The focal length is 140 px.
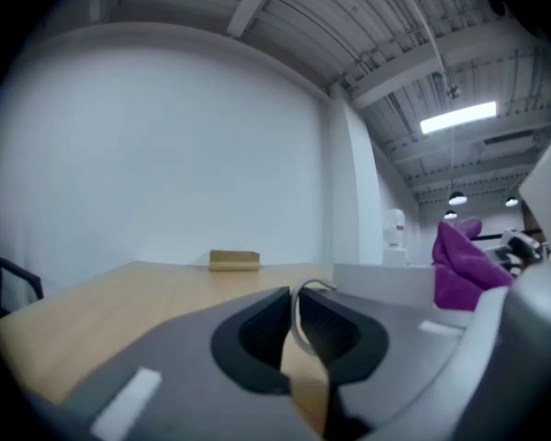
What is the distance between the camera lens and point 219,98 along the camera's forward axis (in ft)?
2.42

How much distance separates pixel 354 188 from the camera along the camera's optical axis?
978 mm

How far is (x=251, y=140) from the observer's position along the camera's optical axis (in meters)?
0.83

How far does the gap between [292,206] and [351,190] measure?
508 millimetres

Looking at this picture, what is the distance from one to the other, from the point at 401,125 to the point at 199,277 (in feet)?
10.34

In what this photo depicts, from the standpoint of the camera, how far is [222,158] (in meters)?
0.74

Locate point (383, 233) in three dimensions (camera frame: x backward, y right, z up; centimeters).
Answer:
(-132.6, 123.4, -15.5)

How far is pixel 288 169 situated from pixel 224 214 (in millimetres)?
547

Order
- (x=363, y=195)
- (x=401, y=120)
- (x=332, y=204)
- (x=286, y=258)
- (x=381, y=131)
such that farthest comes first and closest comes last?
(x=381, y=131) > (x=401, y=120) > (x=332, y=204) > (x=363, y=195) > (x=286, y=258)

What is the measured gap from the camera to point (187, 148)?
649mm

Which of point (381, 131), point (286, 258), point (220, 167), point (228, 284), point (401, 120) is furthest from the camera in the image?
point (381, 131)

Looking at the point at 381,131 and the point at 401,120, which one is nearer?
the point at 401,120

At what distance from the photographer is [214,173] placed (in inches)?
28.24

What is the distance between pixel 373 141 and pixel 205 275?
268.4 cm

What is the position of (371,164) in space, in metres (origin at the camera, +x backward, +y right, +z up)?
(-1.190, 0.984, 0.584)

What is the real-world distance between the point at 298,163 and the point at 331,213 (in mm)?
494

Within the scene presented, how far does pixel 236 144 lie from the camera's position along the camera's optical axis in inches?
30.98

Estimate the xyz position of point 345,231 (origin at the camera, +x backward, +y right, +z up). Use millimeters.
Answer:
(-1002, 547, -83)

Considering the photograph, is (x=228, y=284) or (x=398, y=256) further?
(x=398, y=256)

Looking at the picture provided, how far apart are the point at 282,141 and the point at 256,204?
1.746 feet

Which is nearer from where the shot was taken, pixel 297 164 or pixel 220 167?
pixel 220 167

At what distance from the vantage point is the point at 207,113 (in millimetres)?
700

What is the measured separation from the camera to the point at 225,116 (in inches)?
29.79
